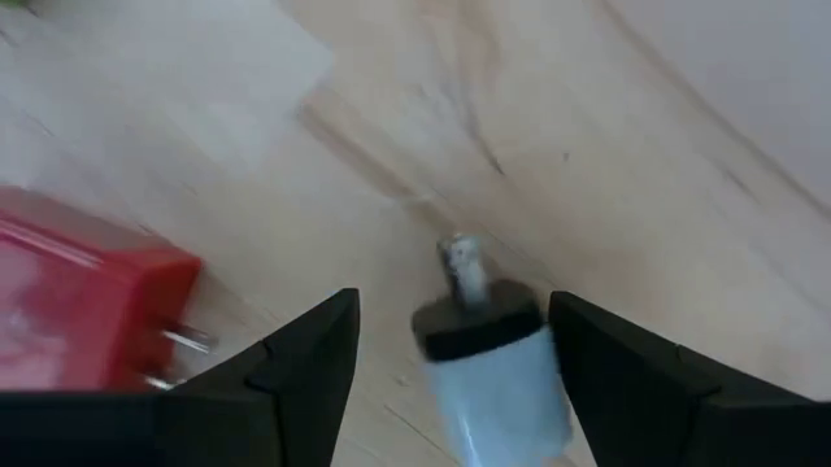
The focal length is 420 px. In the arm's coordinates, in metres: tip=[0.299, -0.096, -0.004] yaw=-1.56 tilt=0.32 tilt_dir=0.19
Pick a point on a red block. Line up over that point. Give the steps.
Red block: at (96, 279)
Spot straight below the gripper: (456, 307)
Error right in the image ≈ -0.081 m
Error up in the image ≈ 0.010 m
Image right, in the arm's axes = (cos(yaw), sin(yaw)) = (cos(-1.56), sin(-1.56)) = (0.011, -1.000)
Image up, in the arm's axes = (-sin(yaw), cos(yaw)) = (1.000, 0.011)
Move = error right · image right + error up · image up = -0.081 · (0.011, -1.000) + 0.010 · (1.000, 0.011) = (0.009, 0.081) m
Goal = tip + move = (0.299, -0.096) + (0.009, 0.081) = (0.308, -0.015) m
Length of the move = √(0.009² + 0.081²) = 0.081 m
Lined up to begin with (within 0.02 m)? 0.081 ≥ 0.02, so no
